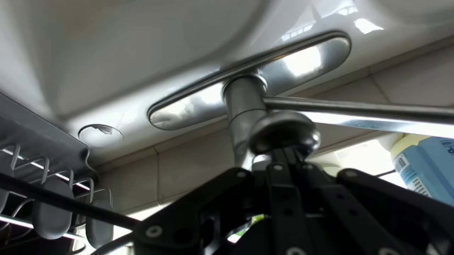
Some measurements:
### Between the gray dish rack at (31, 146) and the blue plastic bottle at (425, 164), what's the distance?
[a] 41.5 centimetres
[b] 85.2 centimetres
a

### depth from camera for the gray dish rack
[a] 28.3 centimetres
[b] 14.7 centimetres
a

